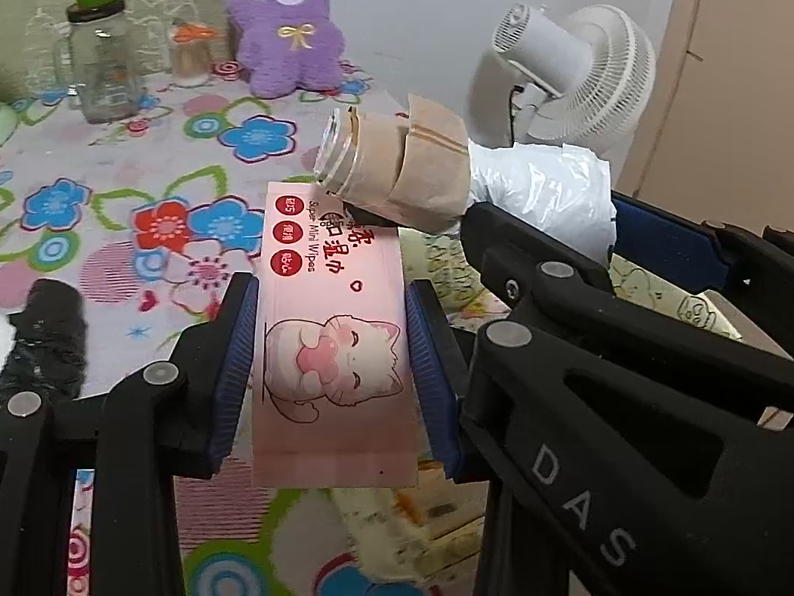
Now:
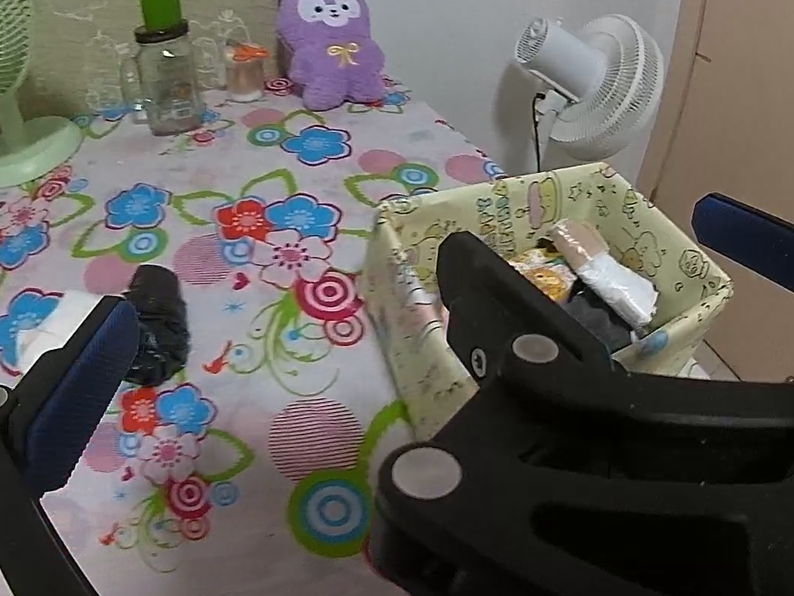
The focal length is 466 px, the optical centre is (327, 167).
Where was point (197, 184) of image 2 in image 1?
[121, 181]
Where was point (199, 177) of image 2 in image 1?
[126, 173]
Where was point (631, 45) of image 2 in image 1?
[620, 38]
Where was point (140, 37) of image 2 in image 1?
[72, 16]
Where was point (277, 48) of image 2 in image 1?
[227, 28]
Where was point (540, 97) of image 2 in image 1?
[518, 90]
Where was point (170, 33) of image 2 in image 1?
[102, 11]
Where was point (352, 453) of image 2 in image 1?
[253, 525]
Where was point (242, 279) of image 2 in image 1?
[150, 298]
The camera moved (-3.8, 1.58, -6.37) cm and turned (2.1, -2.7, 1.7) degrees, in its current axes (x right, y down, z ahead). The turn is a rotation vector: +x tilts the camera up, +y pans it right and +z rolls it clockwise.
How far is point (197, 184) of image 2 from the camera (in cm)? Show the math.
Match in image 1: (121, 181)
Lens distortion: too large to triangulate
Depth by eye: about 48.7 cm
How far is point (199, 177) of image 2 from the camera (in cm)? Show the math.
Match in image 1: (126, 173)
Lens distortion: too large to triangulate
Depth by eye: about 49.6 cm
